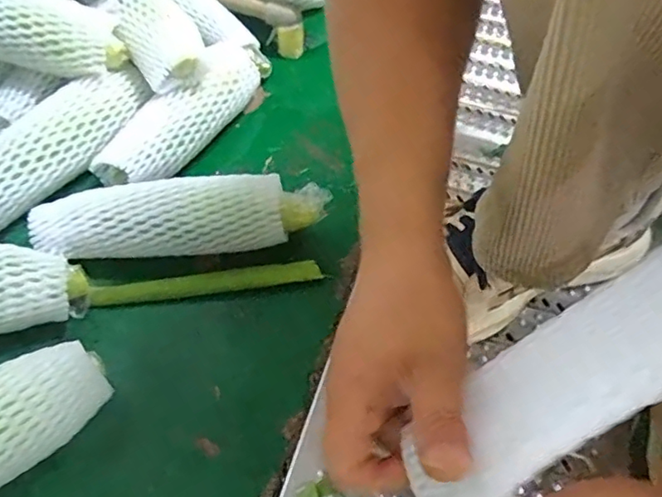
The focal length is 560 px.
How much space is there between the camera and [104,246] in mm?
476

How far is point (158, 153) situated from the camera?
0.53 m

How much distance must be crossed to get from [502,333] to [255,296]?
0.719ft

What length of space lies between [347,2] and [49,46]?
35.2 cm

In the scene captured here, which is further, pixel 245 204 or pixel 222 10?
pixel 222 10

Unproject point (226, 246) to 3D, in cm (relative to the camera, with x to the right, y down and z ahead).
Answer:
(-9.0, -0.2, 48.9)

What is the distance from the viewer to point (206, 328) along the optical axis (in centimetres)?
48.1

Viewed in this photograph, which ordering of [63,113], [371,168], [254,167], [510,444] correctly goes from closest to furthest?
[510,444], [371,168], [63,113], [254,167]

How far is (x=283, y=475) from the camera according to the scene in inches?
15.96

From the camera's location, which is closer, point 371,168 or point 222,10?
point 371,168

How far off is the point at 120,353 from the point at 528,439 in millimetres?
345

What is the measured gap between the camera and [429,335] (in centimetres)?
26.4

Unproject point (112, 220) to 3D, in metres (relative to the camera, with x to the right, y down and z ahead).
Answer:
(-0.182, -0.024, 0.470)

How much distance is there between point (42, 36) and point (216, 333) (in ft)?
1.04

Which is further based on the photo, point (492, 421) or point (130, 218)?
point (130, 218)

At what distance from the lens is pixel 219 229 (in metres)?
0.48

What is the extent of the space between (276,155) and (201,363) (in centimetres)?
23.9

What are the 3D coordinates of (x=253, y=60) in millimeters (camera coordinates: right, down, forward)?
(-89, -215, 642)

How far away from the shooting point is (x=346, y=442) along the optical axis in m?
0.28

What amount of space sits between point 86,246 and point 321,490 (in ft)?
0.91

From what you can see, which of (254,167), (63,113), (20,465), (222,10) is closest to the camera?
(20,465)

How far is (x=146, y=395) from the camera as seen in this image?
1.464ft

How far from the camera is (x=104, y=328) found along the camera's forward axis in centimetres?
46.8
